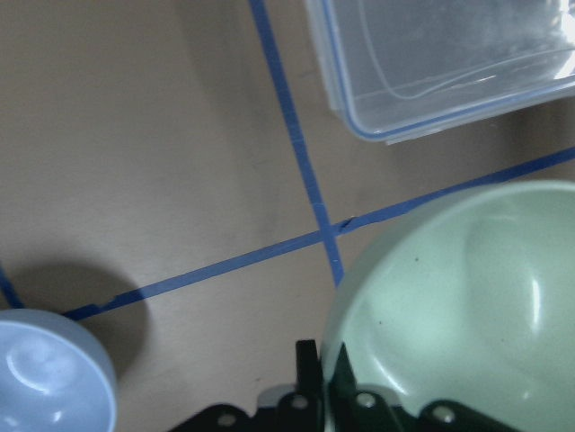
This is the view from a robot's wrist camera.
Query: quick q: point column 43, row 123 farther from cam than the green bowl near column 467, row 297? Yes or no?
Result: Yes
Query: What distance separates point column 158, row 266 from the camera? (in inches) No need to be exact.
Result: Approximately 13 in.
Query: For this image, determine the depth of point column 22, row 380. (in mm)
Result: 326 mm from the camera.
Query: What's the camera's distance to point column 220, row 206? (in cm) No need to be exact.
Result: It's 31 cm away.
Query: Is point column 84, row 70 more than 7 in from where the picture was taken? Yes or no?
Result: Yes
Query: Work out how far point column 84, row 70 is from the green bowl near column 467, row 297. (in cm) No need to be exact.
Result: The distance is about 27 cm.
